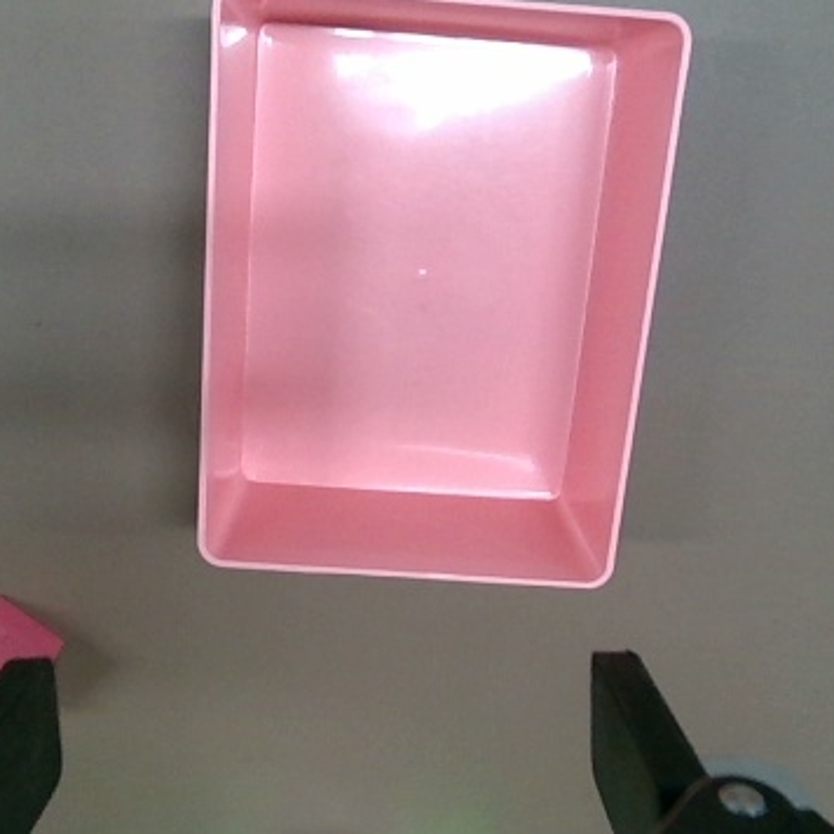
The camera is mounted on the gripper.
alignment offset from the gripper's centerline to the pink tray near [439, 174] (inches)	1.9 to the right, 4.5 up
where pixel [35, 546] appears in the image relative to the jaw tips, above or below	above
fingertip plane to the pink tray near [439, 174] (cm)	41.8
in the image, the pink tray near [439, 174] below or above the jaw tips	above
